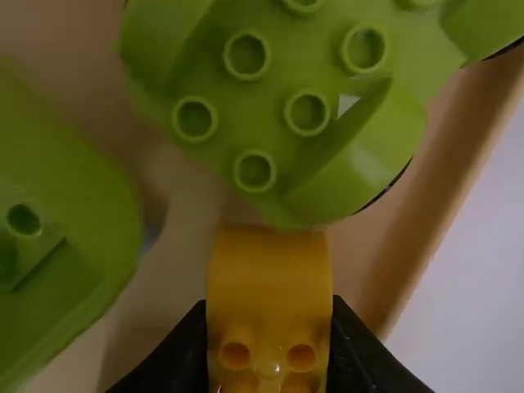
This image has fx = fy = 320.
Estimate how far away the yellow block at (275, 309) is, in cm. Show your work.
True span ≈ 3.1 cm
Endpoints: (206, 309), (332, 309)
Apparent span = 332 - 206 = 126 px
Depth = focal length * true span / apparent span = 320 * 3.1 / 126 = 7.9 cm
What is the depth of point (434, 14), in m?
0.062
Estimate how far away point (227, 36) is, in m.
0.061
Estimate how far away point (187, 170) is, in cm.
9.1
